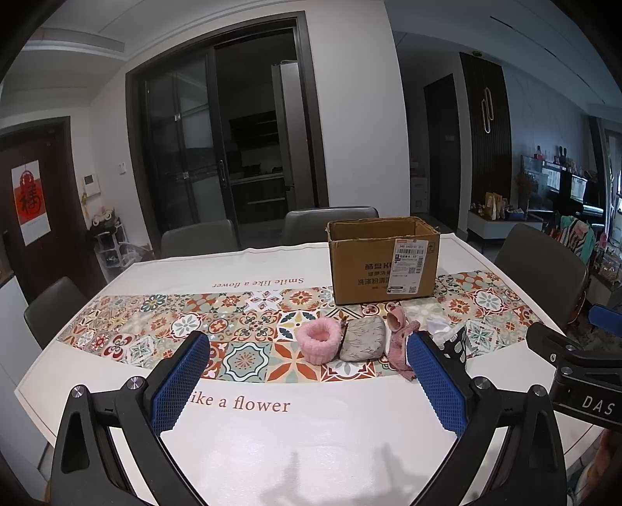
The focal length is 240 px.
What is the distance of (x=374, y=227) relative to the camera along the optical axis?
1.901 ft

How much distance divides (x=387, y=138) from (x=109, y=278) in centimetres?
261.7

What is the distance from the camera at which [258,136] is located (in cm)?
325.1

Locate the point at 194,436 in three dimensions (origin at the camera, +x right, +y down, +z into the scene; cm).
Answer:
(-16.8, 25.3, 25.7)

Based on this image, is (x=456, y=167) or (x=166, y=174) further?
(x=456, y=167)

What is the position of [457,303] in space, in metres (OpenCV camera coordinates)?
(0.338, 0.088, 0.461)

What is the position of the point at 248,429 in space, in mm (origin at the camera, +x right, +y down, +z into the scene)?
(-84, 235, 275)

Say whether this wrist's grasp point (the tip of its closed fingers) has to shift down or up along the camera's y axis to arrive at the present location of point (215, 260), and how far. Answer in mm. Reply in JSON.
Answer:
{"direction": "up", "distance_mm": 51}

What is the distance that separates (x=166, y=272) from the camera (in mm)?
794

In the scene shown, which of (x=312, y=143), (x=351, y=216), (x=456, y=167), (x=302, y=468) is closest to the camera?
(x=302, y=468)

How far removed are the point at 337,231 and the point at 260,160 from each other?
3.442 m

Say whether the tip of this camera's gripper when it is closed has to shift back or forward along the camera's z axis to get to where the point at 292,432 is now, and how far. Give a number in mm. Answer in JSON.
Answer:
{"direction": "forward", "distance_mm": 140}

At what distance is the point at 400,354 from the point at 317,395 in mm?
146

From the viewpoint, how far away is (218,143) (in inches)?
59.29

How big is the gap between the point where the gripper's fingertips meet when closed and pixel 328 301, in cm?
41.6

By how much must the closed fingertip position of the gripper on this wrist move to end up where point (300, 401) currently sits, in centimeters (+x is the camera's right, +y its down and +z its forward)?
(-1.1, 16.9, 18.7)

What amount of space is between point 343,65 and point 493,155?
202.9cm

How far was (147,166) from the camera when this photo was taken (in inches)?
61.56

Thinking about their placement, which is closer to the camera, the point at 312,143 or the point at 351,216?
the point at 351,216

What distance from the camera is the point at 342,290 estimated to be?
0.499m

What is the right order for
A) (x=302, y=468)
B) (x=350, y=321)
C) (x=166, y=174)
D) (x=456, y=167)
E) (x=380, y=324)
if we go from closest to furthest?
(x=302, y=468) < (x=380, y=324) < (x=350, y=321) < (x=166, y=174) < (x=456, y=167)

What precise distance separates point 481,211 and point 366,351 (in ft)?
8.328

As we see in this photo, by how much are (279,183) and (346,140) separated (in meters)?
2.137

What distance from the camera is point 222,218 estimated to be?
1.808 meters

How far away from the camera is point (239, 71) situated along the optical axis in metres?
2.468

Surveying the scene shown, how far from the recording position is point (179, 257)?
0.917 m
